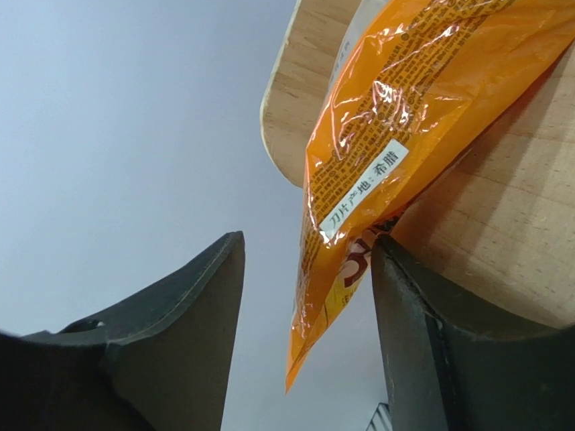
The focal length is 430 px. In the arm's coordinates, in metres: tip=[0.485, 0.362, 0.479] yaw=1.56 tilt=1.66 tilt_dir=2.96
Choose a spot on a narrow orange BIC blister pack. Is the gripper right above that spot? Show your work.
Narrow orange BIC blister pack: at (484, 17)
Where the gripper would land: (383, 264)
Offset right in the image ≈ 0.085 m
Offset up in the image ≈ -0.002 m
Image right, in the arm's axes = (cos(yaw), sin(yaw)) = (cos(1.56), sin(1.56)) = (0.011, 1.000)
Image up, in the arm's axes = (-sin(yaw), cos(yaw)) = (-1.000, 0.011)
Move = offset right × image right + offset up × image up = 0.085 × (0.011, 1.000) + (-0.002) × (-1.000, 0.011) = (0.003, 0.085) m
New position = tip + move = (0.485, 0.362) + (0.003, 0.085) = (0.488, 0.447) m
Length of the move = √(0.003² + 0.085²) = 0.085 m
Lined up (within 0.02 m)? 0.085 ≥ 0.02, so no
